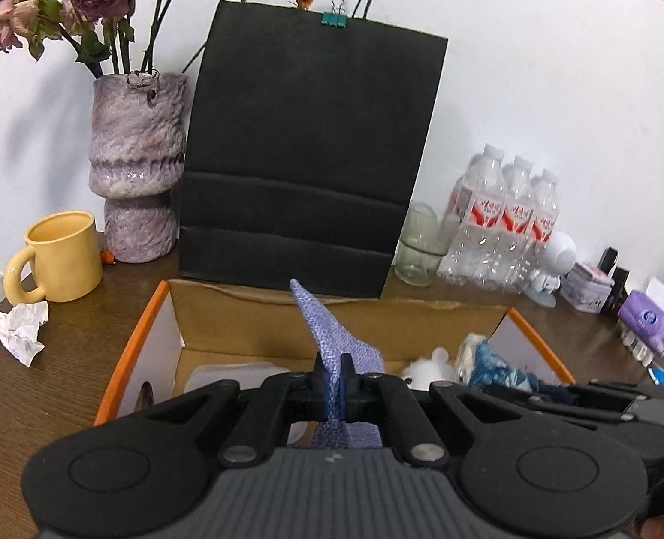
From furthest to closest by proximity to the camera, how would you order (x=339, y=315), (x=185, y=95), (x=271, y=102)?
1. (x=185, y=95)
2. (x=271, y=102)
3. (x=339, y=315)

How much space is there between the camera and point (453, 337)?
30.3 centimetres

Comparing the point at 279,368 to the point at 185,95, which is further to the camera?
the point at 185,95

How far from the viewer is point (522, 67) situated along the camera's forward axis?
0.371m

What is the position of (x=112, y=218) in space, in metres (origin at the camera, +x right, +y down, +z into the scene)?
(-0.282, -0.068, 0.339)

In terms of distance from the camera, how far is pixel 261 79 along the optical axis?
0.286 meters

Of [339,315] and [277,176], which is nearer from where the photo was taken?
[339,315]

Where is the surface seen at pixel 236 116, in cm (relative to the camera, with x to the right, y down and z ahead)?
(-10.0, -16.1, 29.9)

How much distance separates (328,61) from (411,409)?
329mm

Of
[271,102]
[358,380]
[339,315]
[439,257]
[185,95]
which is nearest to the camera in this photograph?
[358,380]

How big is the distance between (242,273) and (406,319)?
0.203 m

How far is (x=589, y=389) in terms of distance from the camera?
159 millimetres

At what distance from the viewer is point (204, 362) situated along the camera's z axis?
257mm

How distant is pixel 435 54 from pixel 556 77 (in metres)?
0.311

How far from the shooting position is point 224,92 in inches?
11.21

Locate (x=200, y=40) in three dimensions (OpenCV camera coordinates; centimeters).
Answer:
(-18.3, -32.0, 33.5)

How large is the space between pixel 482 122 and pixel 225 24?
385mm

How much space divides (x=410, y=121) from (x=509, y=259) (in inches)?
12.40

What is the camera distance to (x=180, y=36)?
326 millimetres

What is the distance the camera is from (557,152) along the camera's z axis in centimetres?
44.1

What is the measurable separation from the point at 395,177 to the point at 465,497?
1.084ft

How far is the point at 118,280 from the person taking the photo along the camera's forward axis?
33.1cm

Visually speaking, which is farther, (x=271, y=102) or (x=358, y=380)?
(x=271, y=102)
